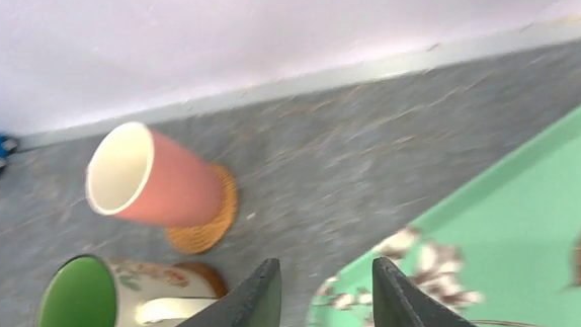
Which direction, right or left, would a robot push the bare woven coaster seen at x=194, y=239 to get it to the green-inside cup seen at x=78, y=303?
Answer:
left
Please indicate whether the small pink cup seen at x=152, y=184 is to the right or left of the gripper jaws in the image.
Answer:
left
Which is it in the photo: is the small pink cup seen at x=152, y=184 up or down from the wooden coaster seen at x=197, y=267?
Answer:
up
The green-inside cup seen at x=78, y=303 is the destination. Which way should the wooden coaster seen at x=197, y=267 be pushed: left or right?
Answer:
left
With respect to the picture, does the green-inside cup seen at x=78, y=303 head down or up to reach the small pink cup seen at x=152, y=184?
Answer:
up
